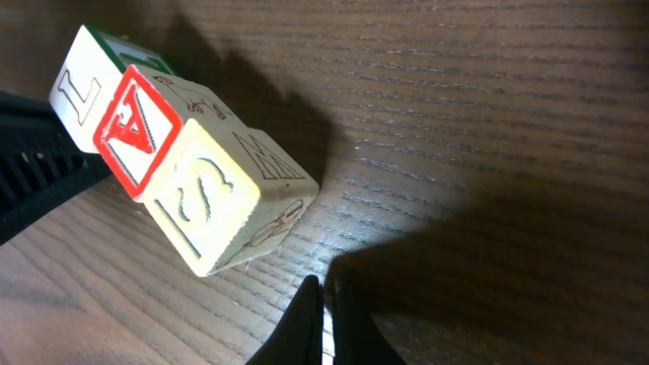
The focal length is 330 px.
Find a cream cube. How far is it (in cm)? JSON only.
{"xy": [230, 193], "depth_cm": 7.8}
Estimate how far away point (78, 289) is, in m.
0.157
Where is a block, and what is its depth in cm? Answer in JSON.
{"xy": [99, 57], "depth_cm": 10.0}
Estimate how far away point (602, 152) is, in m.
0.071
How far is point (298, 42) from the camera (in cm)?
10.3
